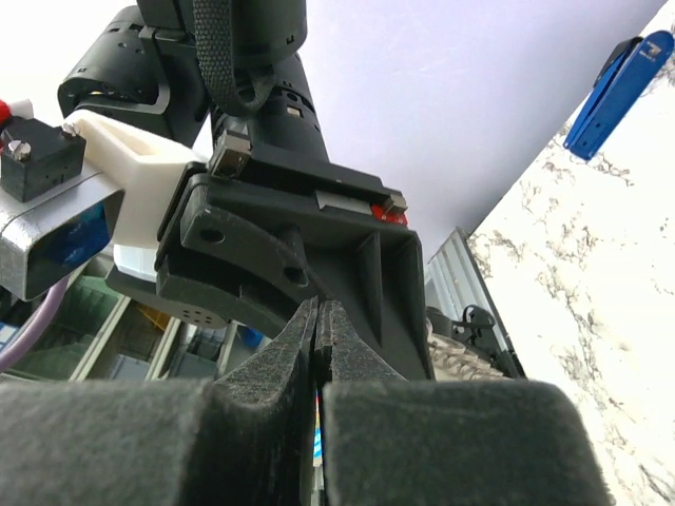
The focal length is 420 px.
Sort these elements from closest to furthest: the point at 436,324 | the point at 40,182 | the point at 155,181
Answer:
the point at 40,182 → the point at 155,181 → the point at 436,324

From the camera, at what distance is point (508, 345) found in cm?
53.6

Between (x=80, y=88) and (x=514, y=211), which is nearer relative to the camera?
(x=80, y=88)

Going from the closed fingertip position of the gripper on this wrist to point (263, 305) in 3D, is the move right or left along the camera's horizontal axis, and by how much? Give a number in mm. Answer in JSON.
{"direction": "left", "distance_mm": 24}

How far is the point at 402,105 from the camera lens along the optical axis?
61.9 cm

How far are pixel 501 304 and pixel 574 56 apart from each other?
363mm

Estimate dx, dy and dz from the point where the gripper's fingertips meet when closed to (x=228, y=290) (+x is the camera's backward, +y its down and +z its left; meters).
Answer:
(-0.017, -0.004, 0.038)

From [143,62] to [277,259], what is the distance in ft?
0.464

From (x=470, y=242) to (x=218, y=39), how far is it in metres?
0.606

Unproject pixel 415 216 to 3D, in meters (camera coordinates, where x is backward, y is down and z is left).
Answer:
(-0.743, -0.068, -0.135)

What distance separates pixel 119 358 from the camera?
2142 mm

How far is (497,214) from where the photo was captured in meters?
0.661

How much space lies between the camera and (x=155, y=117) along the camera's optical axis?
200mm

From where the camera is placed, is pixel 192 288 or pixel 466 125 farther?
pixel 466 125

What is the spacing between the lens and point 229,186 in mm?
144

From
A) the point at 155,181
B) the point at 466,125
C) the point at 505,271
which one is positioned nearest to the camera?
the point at 155,181

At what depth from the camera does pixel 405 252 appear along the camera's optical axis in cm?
18.9

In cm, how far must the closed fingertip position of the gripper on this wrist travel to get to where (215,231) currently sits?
4.5

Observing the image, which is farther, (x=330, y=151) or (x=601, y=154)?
(x=330, y=151)

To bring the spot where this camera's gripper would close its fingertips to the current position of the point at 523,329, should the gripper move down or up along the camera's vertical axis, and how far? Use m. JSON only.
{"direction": "down", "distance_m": 0.076}

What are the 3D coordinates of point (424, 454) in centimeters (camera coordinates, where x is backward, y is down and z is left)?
(-3.0, 1.5, -0.6)

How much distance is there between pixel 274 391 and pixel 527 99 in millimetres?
667

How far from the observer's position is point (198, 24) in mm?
157

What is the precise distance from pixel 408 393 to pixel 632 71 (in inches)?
23.89

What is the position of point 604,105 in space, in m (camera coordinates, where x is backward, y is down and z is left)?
(-0.502, -0.182, -0.324)

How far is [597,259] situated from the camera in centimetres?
45.8

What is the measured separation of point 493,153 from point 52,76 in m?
0.658
